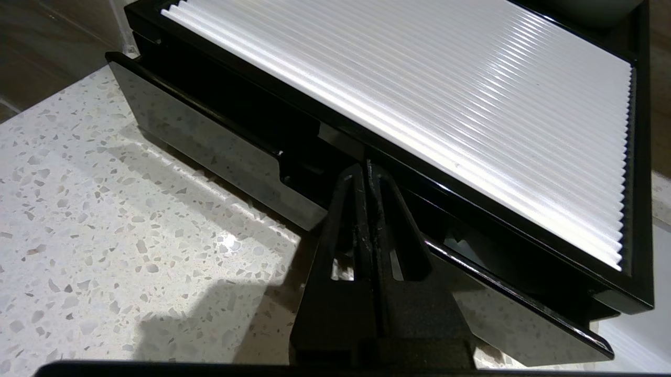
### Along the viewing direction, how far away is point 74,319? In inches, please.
roughly 5.3 inches

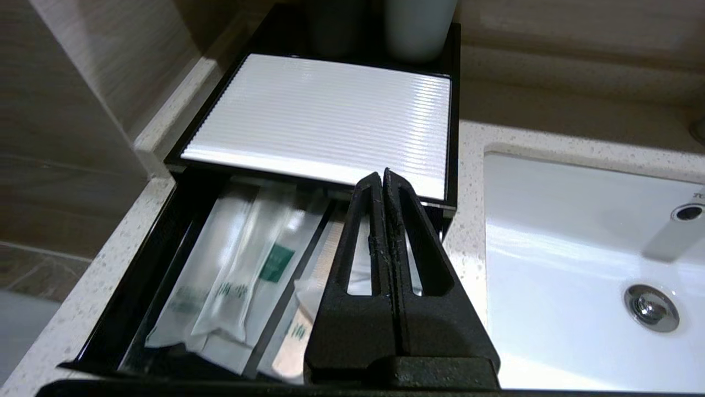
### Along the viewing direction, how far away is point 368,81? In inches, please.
roughly 12.8 inches

